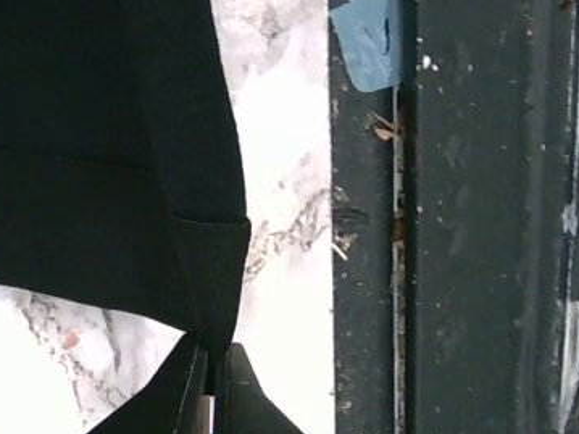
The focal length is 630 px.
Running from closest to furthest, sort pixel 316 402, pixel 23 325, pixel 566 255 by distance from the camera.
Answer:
pixel 23 325, pixel 316 402, pixel 566 255

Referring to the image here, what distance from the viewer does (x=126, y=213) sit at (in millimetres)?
188

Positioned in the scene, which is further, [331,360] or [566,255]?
[566,255]

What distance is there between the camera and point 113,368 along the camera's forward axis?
0.20 m

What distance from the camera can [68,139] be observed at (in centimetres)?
18.9

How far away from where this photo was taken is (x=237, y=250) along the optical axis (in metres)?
0.17

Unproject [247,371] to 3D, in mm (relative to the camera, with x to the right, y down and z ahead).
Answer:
(-8, 28, 112)

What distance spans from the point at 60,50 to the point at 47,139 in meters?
0.03

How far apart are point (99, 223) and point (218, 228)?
0.144 feet

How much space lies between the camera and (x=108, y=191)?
0.619ft

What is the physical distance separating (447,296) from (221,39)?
12.1cm

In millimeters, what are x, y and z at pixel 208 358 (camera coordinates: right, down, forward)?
(-16, 27, 120)

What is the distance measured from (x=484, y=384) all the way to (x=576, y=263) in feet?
0.19

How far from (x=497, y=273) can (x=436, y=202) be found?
3.7cm

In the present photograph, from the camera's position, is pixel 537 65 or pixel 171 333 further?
pixel 537 65

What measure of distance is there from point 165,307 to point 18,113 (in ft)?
0.24

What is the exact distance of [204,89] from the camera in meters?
0.17

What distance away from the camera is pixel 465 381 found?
0.24 meters

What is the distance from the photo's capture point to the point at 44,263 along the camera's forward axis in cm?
19.0

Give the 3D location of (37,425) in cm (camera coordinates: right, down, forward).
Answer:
(-8.4, 6.9, 19.8)

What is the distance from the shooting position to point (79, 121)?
18.9 centimetres

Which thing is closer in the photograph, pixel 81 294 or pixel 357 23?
pixel 81 294

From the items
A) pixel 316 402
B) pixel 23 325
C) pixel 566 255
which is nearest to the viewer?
pixel 23 325
